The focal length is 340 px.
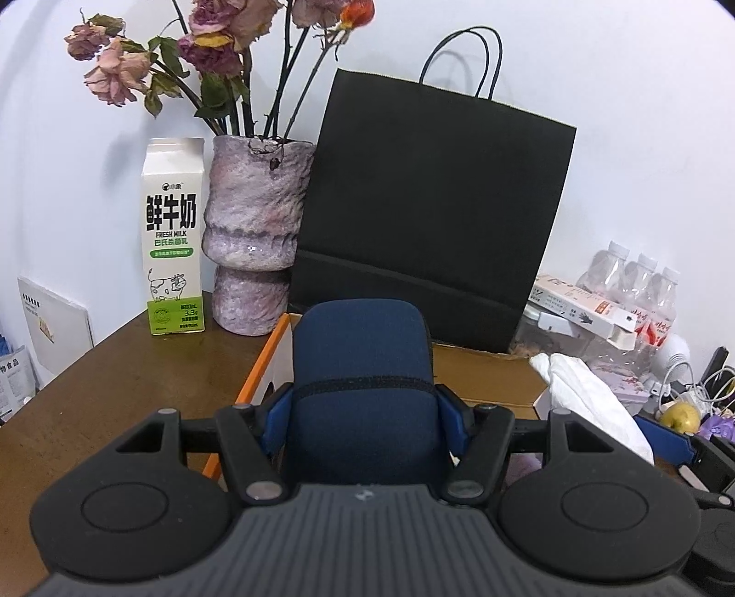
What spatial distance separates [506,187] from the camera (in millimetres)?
302

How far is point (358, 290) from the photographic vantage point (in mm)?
369

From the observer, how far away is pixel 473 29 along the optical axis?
32.2 centimetres

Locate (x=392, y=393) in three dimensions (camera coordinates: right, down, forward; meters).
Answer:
(0.010, 0.033, 0.125)

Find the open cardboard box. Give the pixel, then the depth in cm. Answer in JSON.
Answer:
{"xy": [271, 363], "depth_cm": 28.5}

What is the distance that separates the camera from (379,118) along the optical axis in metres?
0.303

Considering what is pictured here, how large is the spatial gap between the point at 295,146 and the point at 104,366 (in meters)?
0.321

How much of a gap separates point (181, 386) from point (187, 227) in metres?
0.173

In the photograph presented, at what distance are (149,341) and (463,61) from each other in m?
0.531

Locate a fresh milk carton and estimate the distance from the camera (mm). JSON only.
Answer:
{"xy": [172, 239], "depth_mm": 335}

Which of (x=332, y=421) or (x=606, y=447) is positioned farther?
(x=332, y=421)

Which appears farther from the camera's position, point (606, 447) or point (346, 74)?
point (346, 74)

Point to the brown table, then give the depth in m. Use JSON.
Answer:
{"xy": [115, 391], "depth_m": 0.273}

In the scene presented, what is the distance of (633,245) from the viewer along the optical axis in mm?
392

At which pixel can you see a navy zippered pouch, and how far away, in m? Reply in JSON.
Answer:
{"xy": [363, 391], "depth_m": 0.126}

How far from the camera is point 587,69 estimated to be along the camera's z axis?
0.308 m

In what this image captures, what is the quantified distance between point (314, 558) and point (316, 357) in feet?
0.327

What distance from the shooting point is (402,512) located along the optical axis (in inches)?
2.08

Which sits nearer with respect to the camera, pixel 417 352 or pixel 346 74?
pixel 417 352

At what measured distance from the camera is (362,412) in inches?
4.75

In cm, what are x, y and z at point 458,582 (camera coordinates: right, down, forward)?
(1.3, 4.0, 3.6)
